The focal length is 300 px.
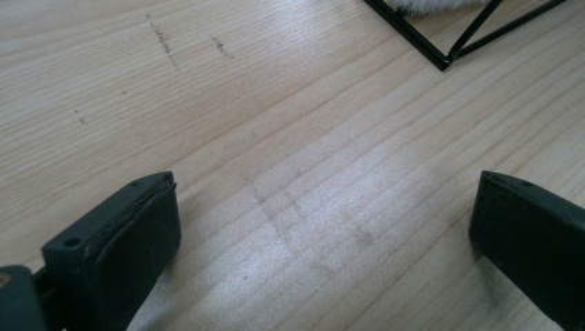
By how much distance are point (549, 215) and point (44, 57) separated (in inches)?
7.49

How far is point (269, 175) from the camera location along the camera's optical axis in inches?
4.30

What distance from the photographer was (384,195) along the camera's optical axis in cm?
10.5

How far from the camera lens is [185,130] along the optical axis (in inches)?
4.63

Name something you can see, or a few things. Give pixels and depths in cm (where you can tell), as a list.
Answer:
- hat (432, 4)
- rack (442, 64): 12.8 cm

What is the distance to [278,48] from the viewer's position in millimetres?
135

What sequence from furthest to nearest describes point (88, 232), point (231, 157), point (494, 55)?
point (494, 55), point (231, 157), point (88, 232)

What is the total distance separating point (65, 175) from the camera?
110 millimetres

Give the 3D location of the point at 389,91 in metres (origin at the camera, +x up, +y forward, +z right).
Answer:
(0.031, 0.125, 0.040)

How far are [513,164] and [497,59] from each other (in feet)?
0.172

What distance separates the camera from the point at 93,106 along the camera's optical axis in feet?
0.402

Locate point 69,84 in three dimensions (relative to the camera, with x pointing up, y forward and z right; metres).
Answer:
(0.035, 0.127, -0.096)

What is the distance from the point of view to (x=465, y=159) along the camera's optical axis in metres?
0.111

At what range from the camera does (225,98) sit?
0.124m

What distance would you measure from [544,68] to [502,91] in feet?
0.082

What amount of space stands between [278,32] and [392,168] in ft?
0.270

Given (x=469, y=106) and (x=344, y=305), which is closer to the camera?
(x=344, y=305)

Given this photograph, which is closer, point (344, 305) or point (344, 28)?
point (344, 305)
